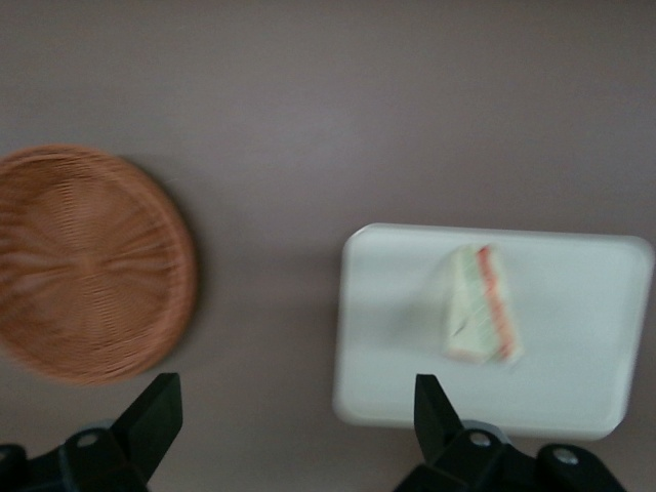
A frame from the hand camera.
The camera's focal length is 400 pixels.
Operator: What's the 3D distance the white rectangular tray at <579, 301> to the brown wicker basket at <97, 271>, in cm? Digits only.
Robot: 61.8
